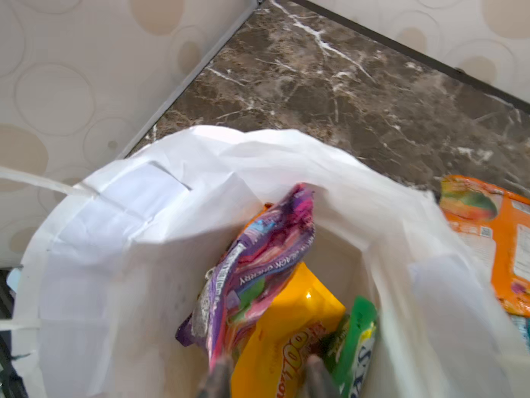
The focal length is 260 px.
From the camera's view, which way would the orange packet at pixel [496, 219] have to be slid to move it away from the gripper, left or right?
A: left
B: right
B: right

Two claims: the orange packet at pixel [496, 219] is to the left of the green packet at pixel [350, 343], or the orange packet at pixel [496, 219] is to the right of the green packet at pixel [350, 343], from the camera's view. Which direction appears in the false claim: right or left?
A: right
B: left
B: left

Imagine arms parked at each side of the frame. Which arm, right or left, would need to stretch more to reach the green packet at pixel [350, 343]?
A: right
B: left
B: left

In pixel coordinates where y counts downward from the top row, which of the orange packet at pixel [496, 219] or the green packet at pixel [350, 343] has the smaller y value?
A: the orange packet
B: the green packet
A: the orange packet

